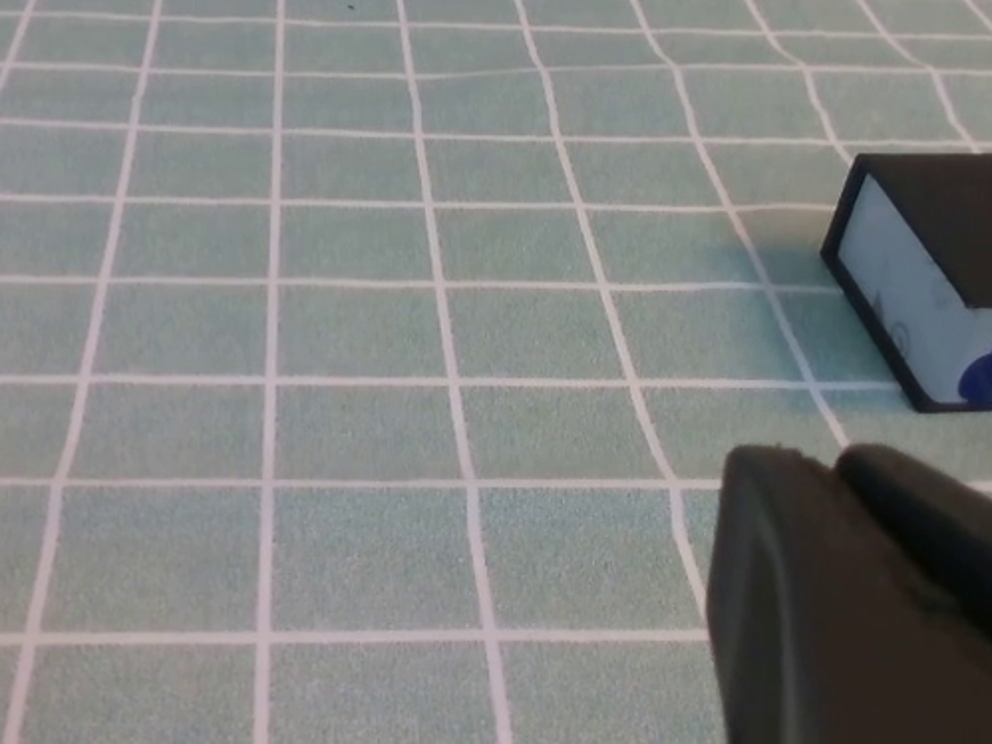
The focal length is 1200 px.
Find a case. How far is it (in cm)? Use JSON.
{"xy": [921, 279], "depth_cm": 31.9}
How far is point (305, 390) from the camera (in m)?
0.313
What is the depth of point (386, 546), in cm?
27.5
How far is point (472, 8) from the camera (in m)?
0.483
